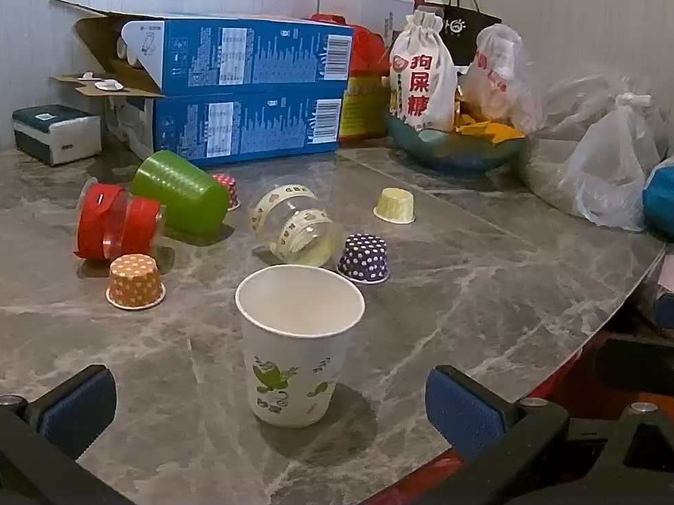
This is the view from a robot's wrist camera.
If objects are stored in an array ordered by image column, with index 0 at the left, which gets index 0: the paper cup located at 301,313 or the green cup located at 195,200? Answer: the green cup
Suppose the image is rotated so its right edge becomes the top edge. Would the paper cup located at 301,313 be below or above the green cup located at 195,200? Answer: above
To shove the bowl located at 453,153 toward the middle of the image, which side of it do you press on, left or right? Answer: right
